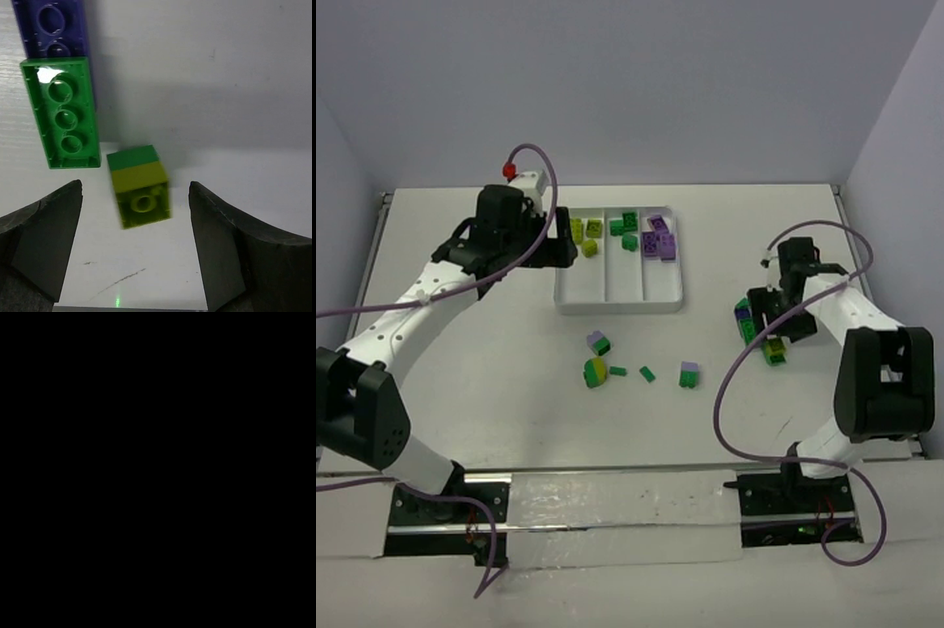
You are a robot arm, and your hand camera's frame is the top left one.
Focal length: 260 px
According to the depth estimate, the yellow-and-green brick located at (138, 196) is 13 cm from the camera.
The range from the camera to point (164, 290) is 29 cm.
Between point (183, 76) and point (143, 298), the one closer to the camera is point (183, 76).
